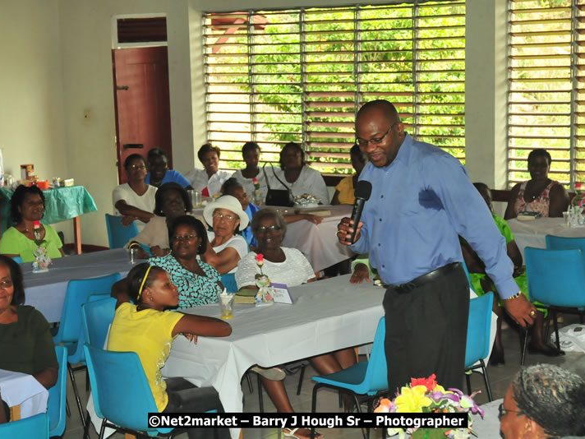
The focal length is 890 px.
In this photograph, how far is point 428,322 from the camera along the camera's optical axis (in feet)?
12.5

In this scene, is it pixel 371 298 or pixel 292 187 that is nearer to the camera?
pixel 371 298

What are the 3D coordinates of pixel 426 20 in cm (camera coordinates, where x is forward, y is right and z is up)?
(939, 141, 211)

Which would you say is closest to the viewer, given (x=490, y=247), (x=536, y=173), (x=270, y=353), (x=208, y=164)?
(x=490, y=247)

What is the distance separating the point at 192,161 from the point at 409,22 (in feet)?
10.8

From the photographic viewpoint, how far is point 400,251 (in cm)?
384

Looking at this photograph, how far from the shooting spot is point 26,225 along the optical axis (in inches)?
267

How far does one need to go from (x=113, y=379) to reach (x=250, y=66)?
731 cm

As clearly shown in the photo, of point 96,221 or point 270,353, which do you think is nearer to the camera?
point 270,353

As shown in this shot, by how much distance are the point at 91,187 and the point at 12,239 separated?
5301mm

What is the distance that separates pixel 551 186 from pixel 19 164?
6.69m

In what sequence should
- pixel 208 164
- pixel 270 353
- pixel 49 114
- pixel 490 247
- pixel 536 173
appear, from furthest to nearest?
1. pixel 49 114
2. pixel 208 164
3. pixel 536 173
4. pixel 270 353
5. pixel 490 247

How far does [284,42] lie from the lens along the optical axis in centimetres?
1047

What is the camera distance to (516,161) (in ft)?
29.6

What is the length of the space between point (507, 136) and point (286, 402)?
506cm

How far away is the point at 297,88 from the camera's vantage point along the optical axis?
1049cm

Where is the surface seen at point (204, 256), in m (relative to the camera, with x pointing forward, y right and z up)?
(5.95, -0.59, -0.25)

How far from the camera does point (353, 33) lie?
9.89 metres

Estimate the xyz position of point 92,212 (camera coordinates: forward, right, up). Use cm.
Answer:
(1192, -270, 9)

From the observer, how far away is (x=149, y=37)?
11511 mm

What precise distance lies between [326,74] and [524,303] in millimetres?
6903

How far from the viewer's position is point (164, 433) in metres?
4.17

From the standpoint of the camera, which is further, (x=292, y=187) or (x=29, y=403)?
(x=292, y=187)
